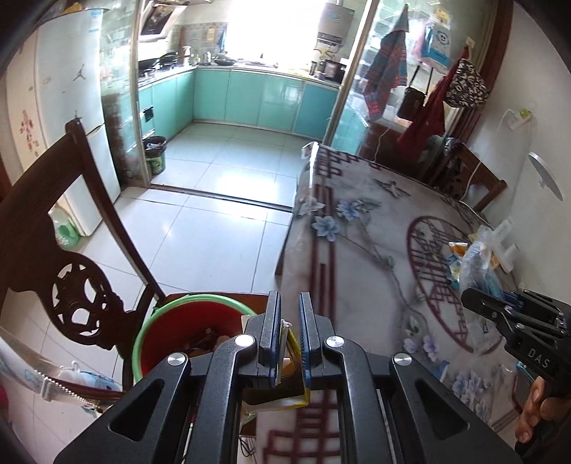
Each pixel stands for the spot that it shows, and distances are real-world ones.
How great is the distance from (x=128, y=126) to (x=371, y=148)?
1.620 metres

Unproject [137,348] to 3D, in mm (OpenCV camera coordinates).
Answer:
(-247, 180, 273)

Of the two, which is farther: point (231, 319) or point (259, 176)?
point (259, 176)

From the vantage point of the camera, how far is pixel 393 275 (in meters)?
0.385

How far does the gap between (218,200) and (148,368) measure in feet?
4.474

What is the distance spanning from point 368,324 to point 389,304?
0.205 feet

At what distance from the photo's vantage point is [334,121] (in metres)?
1.042

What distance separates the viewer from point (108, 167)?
3.673ft

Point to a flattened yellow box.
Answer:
(290, 352)

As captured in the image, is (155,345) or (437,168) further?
(437,168)

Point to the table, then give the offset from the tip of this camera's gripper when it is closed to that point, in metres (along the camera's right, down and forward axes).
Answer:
(375, 250), offset (0.180, -0.015, 0.287)

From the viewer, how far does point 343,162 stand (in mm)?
635

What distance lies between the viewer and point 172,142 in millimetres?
1970

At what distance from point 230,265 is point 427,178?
1.300m

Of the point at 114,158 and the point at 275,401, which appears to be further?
the point at 114,158

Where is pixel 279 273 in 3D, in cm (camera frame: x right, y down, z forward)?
(-3.6, 18.4, 121.0)

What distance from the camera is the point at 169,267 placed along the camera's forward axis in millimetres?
1099

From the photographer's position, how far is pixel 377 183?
0.601 m

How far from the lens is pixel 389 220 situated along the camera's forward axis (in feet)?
1.622

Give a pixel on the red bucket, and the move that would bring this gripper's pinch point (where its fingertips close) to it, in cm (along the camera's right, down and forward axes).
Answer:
[171, 332], offset (-22.6, 14.7, 23.6)
